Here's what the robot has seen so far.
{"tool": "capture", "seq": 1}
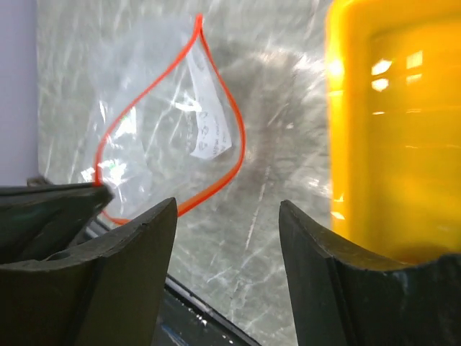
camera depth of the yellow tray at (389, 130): 22 centimetres.
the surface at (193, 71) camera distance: 32 centimetres.
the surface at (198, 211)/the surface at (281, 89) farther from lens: The surface at (198, 211).
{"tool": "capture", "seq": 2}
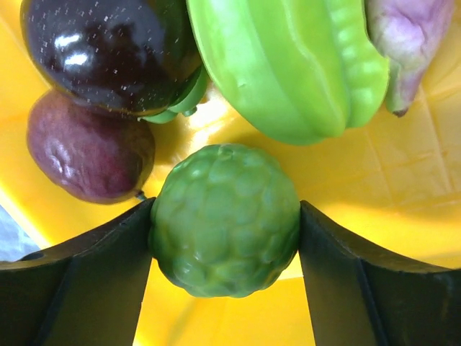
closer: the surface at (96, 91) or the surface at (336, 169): The surface at (96, 91).
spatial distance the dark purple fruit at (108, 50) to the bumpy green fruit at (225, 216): 7 centimetres.
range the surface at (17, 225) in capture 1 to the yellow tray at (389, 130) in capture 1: 27 centimetres.
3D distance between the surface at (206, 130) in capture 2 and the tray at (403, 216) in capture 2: 12 centimetres.
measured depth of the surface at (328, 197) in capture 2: 16 centimetres.
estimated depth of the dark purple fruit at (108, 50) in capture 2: 9 centimetres.
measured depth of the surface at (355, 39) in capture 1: 19 centimetres.
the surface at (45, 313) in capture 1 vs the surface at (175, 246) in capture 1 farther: The surface at (175, 246) in capture 1.
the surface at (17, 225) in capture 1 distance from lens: 18 centimetres.
